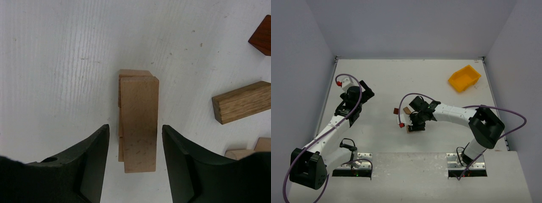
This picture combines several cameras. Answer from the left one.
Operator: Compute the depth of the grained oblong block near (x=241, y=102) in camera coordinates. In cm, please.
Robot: 17.4cm.
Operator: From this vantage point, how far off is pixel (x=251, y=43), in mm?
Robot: 167mm.
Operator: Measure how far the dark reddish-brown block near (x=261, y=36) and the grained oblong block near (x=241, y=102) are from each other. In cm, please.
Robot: 6.8cm.
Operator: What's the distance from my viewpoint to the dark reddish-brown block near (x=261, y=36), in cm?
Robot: 16.2cm.
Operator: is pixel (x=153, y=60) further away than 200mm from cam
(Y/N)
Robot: N.
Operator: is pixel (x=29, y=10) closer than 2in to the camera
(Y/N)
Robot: N.
